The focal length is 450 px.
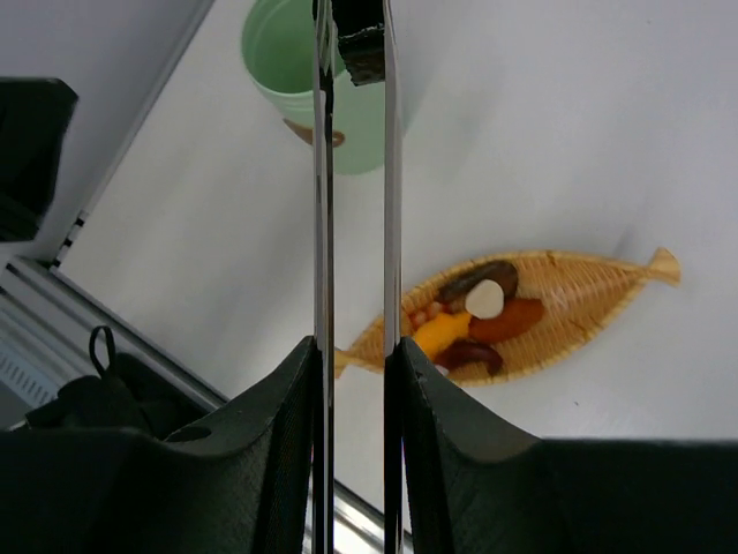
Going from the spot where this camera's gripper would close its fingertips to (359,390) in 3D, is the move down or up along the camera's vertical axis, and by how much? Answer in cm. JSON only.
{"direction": "down", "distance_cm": 8.5}

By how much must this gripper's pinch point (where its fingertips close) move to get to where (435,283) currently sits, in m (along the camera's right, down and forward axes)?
(0.063, -0.018, 0.254)

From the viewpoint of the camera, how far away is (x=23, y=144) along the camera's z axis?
192mm

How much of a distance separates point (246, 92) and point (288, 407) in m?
0.503

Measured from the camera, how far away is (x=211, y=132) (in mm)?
518

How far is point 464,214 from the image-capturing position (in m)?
0.437

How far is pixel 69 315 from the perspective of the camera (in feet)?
1.732

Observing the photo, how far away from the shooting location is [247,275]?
1.576 feet

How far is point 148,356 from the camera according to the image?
1.610 feet

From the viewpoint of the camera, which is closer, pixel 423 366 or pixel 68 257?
pixel 423 366

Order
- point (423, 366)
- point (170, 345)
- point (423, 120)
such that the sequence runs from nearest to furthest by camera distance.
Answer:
point (423, 366) < point (423, 120) < point (170, 345)

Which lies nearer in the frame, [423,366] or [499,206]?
[423,366]

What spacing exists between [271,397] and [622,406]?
380 mm

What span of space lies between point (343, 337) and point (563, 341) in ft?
0.658

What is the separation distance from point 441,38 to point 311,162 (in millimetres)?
187

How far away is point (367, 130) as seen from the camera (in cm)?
39.3

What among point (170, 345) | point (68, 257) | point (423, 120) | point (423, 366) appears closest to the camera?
point (423, 366)

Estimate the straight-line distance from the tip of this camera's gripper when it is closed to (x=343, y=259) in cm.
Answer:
31.3

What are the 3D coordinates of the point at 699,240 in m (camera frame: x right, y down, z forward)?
(0.286, -0.035, 0.386)

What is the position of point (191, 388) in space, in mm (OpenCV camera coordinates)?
(-186, 113, 472)

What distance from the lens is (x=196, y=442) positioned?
6.9 centimetres

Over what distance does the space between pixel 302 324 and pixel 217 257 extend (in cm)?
12.5

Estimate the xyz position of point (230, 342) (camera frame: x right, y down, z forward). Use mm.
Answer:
(-146, 64, 474)

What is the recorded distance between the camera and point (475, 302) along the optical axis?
38.2cm

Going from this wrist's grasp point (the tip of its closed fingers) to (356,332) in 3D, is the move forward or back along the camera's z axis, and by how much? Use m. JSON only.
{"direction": "forward", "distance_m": 0.294}

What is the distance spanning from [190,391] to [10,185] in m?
0.327

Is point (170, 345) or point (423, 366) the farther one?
point (170, 345)
